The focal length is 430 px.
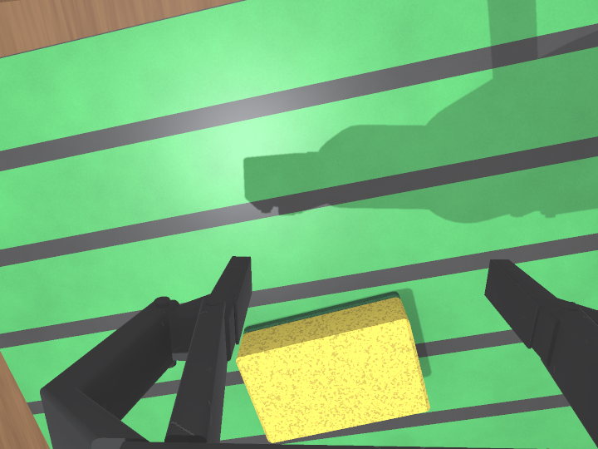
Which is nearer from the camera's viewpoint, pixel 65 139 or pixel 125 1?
pixel 125 1

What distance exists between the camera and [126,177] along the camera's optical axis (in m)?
0.232

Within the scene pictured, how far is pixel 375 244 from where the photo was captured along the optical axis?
9.48 inches

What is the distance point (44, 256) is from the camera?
0.820 ft

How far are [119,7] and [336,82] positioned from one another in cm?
11.0

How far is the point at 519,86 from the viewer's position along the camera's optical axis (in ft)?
0.691

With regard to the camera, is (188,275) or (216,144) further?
(188,275)

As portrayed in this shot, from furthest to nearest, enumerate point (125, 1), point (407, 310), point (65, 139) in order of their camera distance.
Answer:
point (407, 310) > point (65, 139) > point (125, 1)

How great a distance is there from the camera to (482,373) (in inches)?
10.53

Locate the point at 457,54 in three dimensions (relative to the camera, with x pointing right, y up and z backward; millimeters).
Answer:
(76, 82, -207)

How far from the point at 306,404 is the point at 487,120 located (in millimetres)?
179

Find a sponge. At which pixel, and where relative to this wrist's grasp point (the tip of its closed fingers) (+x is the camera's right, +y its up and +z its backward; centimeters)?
[333,368], offset (-0.9, -5.7, -6.3)

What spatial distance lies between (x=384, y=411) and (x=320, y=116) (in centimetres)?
16.5

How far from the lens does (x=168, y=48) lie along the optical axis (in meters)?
0.210

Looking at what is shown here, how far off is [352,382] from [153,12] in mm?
214

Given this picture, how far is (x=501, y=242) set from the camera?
0.238 m

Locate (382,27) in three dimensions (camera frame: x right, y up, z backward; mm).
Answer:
(40, 94, -204)

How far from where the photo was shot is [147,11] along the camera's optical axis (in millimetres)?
205
